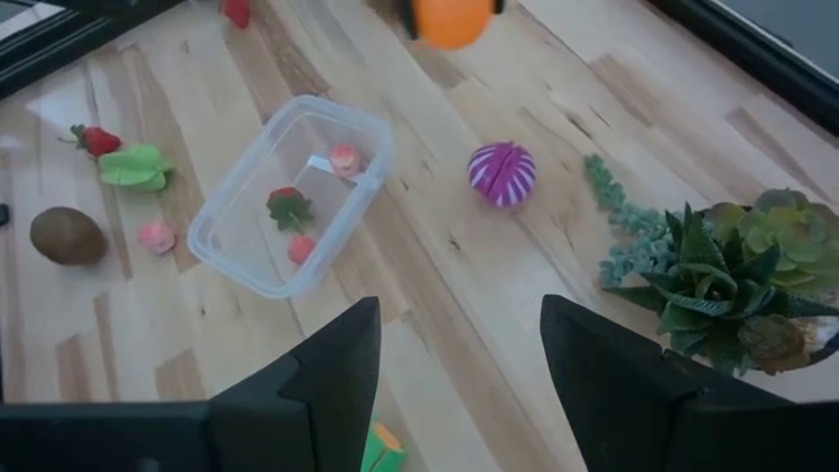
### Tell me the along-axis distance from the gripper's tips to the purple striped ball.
approx. 23.6 cm

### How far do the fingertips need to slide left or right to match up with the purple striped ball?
right: 5.2 cm

